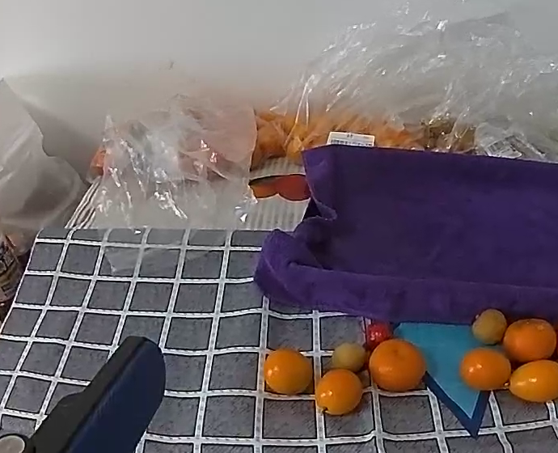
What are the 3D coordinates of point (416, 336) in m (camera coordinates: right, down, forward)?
(0.106, 0.089, 0.377)

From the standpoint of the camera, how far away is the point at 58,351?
39.1 cm

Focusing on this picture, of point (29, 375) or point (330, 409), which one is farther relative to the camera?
point (29, 375)

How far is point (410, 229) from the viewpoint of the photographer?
0.47m

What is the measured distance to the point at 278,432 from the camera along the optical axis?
323 millimetres

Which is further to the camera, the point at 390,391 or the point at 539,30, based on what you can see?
the point at 539,30

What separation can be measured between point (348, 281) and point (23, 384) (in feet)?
0.94

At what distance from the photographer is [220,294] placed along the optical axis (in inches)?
17.09

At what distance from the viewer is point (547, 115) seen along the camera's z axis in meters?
0.55

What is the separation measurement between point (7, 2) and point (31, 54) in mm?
93

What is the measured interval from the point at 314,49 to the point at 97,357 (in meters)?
0.45

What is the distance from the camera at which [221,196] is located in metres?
0.51

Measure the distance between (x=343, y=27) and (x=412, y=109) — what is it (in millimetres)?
138

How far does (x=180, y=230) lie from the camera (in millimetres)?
492

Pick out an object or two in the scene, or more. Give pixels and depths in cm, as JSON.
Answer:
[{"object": "purple towel", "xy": [478, 237], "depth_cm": 45.2}]

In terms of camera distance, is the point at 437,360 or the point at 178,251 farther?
the point at 178,251

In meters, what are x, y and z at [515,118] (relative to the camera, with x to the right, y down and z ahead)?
(0.284, -0.131, 0.544)

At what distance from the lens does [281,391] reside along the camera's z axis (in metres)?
0.34
